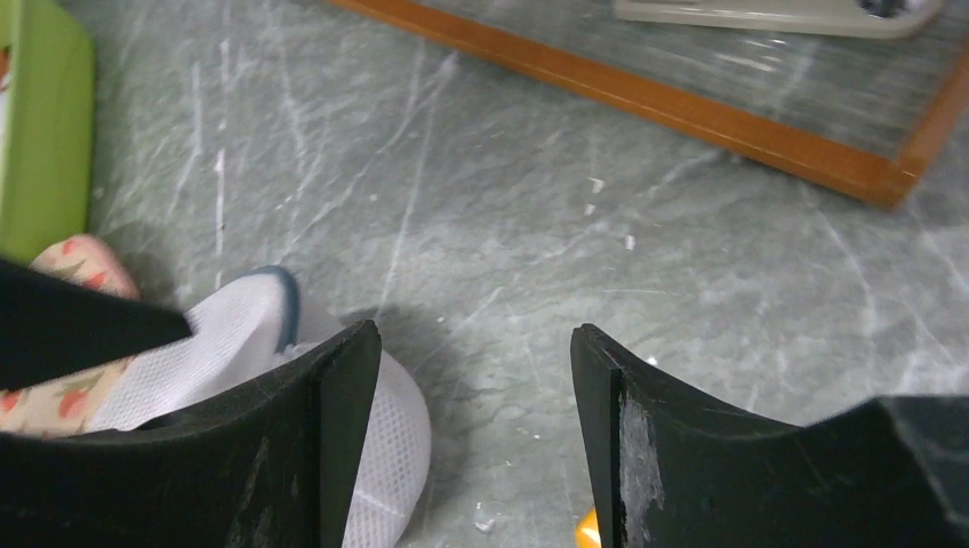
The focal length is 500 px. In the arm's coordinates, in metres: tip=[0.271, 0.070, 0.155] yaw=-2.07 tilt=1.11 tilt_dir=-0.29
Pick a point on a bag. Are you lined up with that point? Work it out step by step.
Bag: pixel (240, 336)
Where the gripper would land, going straight down: (588, 352)
Offset right in the picture ≈ -0.158 m
Offset up in the picture ≈ 0.007 m
Picture right, in the arm's axes = (cos(yaw), sin(yaw)) = (cos(-2.07), sin(-2.07)) = (-0.479, -0.878)
Picture up, in the arm's axes = (-sin(yaw), cos(yaw)) = (0.878, -0.479)
Move = offset right × picture right + offset up × picture up = -0.158 × (-0.479, -0.878) + 0.007 × (0.878, -0.479) = (0.082, 0.135) m
New position = tip + move = (0.271, 0.070) + (0.082, 0.135) = (0.353, 0.205) m
Length of the move = √(0.082² + 0.135²) = 0.158 m
Lined up (within 0.02 m)? 0.158 ≥ 0.02, so no
